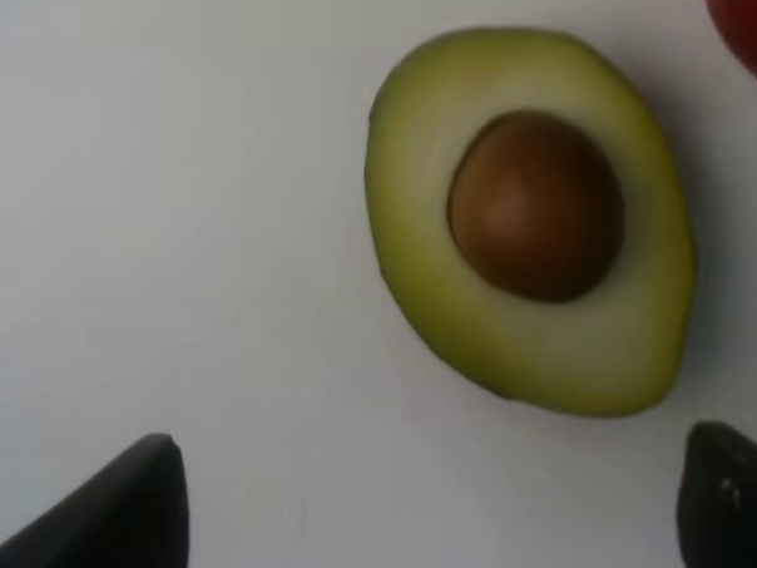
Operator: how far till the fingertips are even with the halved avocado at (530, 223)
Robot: about 4.2 cm
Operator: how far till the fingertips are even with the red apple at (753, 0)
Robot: about 3.4 cm
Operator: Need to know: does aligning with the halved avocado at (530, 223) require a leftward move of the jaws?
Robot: no
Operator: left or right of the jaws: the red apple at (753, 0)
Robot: right
